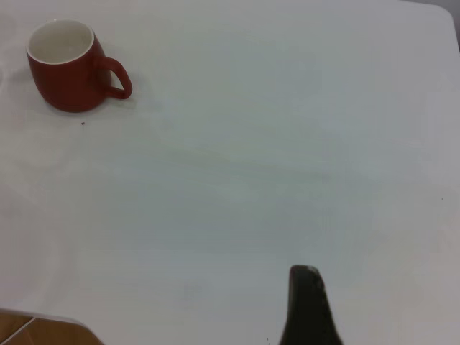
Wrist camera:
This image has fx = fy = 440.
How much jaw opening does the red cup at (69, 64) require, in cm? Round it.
About 9 centimeters across.

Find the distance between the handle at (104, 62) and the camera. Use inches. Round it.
About 21 inches from the camera.

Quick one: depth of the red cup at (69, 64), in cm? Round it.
Around 51 centimeters.

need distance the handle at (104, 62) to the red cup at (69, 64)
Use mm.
~45 millimeters

